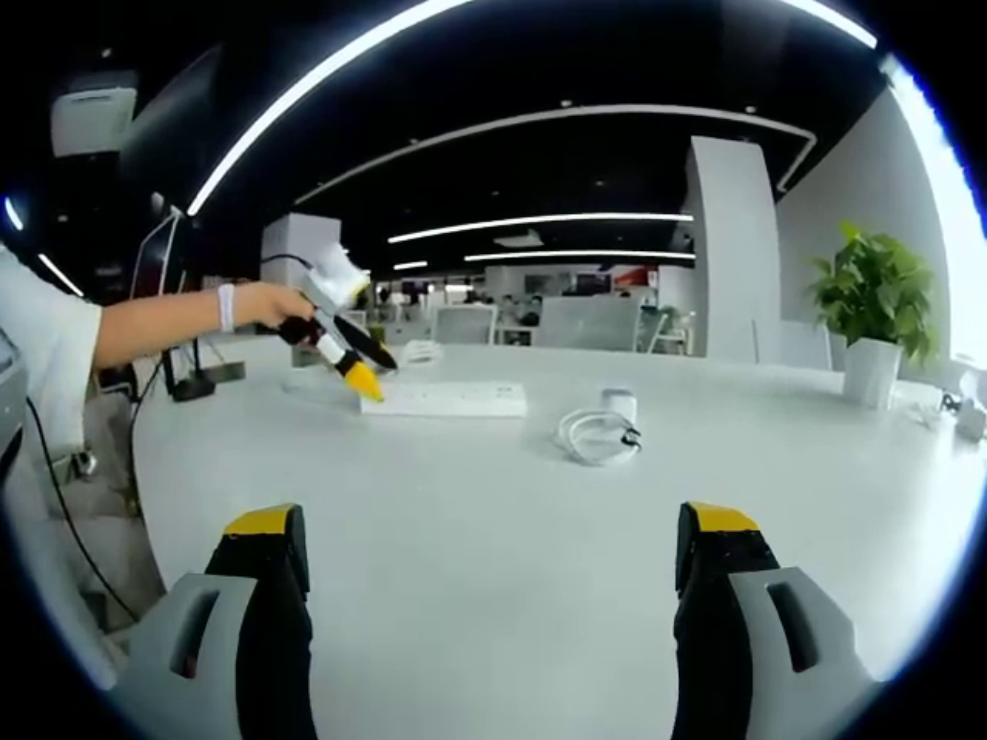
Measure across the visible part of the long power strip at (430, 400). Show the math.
Real size ≈ 20.1 cm
Edges: (361, 400), (525, 400)
Size in pixels = 525 - 361 = 164 px
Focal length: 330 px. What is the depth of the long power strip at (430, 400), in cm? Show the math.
Distance = focal length * real size / size in pixels = 330 * 20.1 / 164 = 40.4 cm
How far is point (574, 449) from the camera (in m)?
0.27
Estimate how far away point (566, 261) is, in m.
4.59
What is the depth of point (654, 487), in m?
0.21
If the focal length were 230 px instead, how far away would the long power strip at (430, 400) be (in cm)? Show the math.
Distance = focal length * real size / size in pixels = 230 * 20.1 / 164 = 28.2 cm
